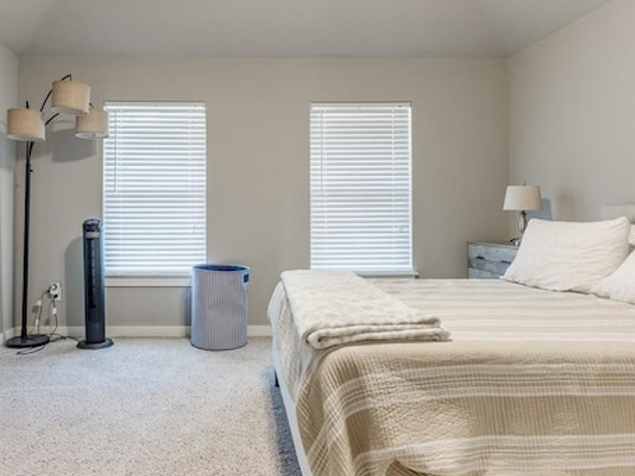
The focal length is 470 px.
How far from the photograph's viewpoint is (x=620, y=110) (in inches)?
125

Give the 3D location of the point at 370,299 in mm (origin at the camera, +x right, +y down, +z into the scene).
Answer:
(192, 226, 1823)

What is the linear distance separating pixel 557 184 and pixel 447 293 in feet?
6.49

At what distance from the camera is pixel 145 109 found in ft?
13.5

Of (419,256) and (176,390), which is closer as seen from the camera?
(176,390)

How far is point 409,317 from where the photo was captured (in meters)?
1.51

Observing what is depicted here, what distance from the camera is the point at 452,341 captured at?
1489 mm

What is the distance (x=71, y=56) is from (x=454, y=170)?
358cm

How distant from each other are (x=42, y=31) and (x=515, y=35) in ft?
12.9

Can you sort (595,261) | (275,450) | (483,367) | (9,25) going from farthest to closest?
(9,25) → (595,261) → (275,450) → (483,367)

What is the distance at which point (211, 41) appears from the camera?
12.8ft

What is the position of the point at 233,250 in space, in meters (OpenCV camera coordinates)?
(-0.75, 0.11, 4.19)

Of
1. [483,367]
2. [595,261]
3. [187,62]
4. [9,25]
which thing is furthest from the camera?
[187,62]

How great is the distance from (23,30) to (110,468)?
342cm

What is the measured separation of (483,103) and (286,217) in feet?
6.81

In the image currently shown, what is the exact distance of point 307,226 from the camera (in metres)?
4.27

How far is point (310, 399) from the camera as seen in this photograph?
1.42 m

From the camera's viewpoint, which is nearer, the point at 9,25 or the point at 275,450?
the point at 275,450

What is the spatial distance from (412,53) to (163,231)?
8.99ft

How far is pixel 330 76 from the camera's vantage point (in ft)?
13.9

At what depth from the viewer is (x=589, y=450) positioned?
4.61 ft

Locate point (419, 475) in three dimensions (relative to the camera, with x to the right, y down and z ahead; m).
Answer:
(0.26, 0.63, 1.34)

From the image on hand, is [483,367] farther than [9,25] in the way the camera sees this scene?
No
